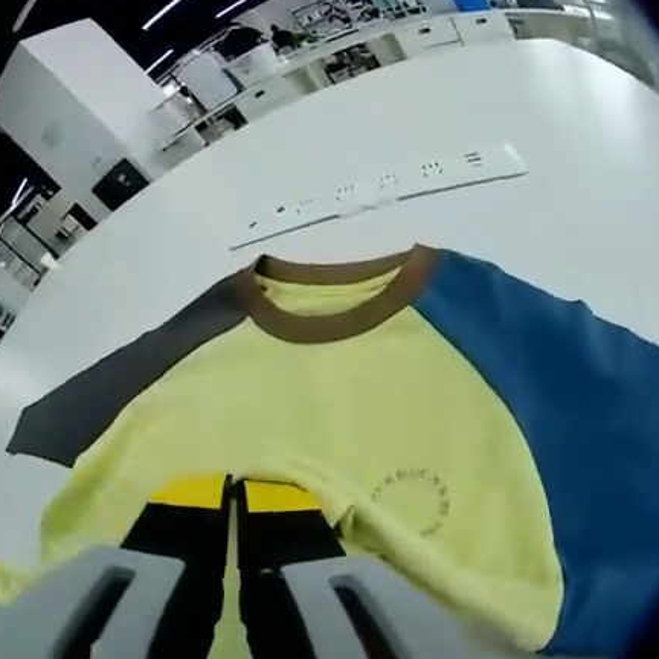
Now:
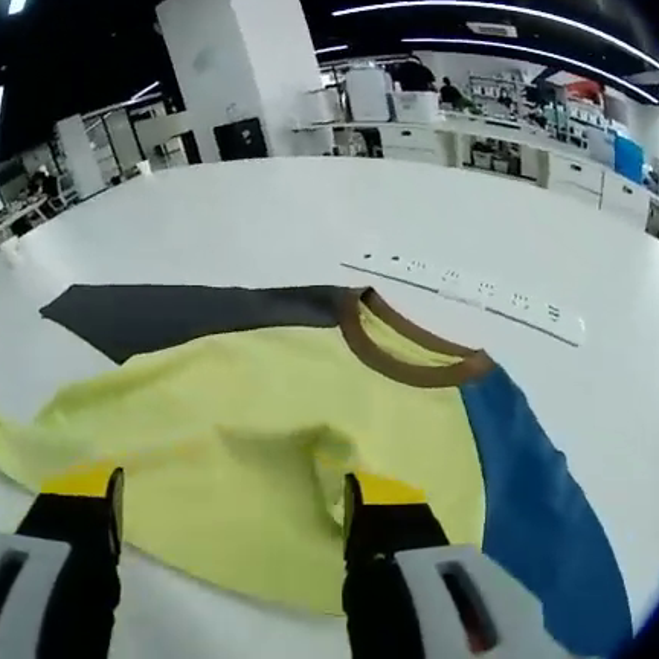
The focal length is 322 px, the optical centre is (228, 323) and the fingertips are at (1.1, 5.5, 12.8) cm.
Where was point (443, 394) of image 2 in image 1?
[397, 323]
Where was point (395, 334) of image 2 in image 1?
[311, 289]
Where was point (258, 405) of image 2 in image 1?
[209, 447]
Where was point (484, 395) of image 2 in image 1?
[446, 295]
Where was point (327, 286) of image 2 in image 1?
[221, 281]
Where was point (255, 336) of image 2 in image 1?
[173, 376]
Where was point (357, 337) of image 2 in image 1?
[272, 317]
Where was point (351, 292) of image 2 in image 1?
[246, 272]
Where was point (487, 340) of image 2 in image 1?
[418, 232]
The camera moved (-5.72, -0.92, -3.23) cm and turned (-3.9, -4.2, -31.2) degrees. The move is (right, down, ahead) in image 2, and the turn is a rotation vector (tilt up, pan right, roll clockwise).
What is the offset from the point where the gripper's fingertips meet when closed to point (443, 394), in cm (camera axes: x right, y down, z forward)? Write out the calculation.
In image 1: (397, 323)
Lens distortion: too large to triangulate
Estimated depth ~ 18.1 cm
Right of the camera ~ 14.7 cm
Down from the camera ~ 4.8 cm
Offset = (right, down, depth) - fingertips = (14.7, 4.8, 18.1) - (1.1, 5.5, 12.8) = (13.6, -0.7, 5.3) cm
Would the fingertips close on that exact spot? no
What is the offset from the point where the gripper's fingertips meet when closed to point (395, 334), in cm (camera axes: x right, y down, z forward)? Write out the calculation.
In image 1: (311, 289)
Lens distortion: too large to triangulate
Estimated depth ~ 23.3 cm
Right of the camera ~ 13.4 cm
Down from the camera ~ 0.9 cm
Offset = (right, down, depth) - fingertips = (13.4, 0.9, 23.3) - (1.1, 5.5, 12.8) = (12.3, -4.6, 10.5) cm
Would the fingertips close on that exact spot? no
